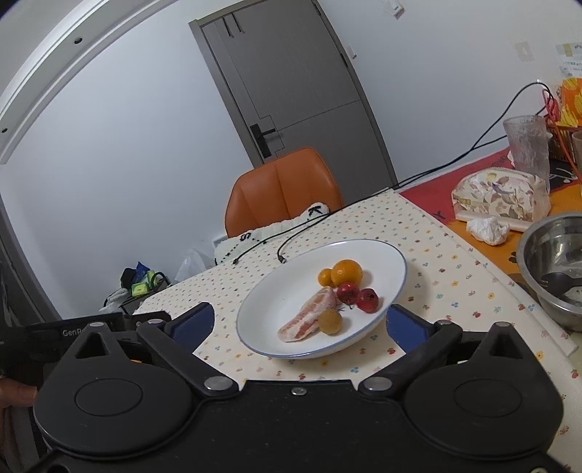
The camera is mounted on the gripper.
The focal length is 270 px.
**Question:** Against the tissue pouch, is the pomelo wedge down or up in the picture?
**Answer:** down

**Question:** what move in the camera's directions, left/right, up/down and forward/back, gets the tissue pouch at (498,198) to where the yellow-brown fruit at (330,322) is? I need it in mm. A rough figure will do.
**Answer:** 227 left, then 137 down, then 15 back

**Question:** The pomelo wedge is the target. Which way does the tissue pouch have to move in the image to reach it, right or left?
**Answer:** left

**Question:** Is the yellow-brown fruit at (330,322) too wide to fit between gripper fingers that open to 60 mm?
**Answer:** No

